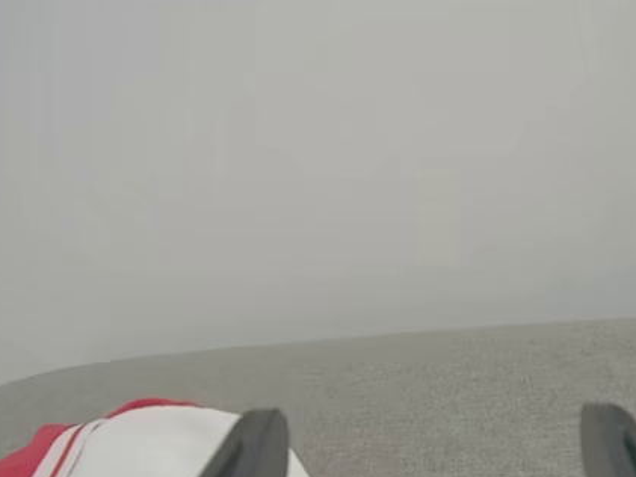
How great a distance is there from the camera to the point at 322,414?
36.6 cm

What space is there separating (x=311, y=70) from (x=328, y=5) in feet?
0.149

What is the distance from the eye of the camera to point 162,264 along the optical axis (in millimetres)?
611

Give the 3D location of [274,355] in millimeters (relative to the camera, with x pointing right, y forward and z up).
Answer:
(-25, 438, -69)

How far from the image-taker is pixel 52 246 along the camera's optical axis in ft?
2.019

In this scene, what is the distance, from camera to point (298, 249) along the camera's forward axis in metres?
0.592

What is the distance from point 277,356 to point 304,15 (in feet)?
0.759

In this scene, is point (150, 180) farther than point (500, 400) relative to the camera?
Yes

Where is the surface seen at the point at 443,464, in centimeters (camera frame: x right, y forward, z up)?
(5.3, 30.8, -9.8)

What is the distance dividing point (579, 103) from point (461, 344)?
22.0cm

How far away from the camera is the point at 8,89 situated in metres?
0.566

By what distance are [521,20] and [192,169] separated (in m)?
0.260

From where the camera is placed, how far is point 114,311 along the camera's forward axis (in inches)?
24.88

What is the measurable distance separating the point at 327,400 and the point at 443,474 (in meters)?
0.089

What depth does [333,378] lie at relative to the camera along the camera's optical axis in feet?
1.306

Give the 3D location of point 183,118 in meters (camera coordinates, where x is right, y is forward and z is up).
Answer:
(-0.093, 0.558, 0.084)

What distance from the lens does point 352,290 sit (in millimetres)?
600

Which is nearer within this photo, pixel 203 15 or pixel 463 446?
pixel 463 446

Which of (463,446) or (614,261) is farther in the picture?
(614,261)

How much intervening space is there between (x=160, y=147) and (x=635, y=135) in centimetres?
34.6

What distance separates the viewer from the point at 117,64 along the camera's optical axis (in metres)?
0.548
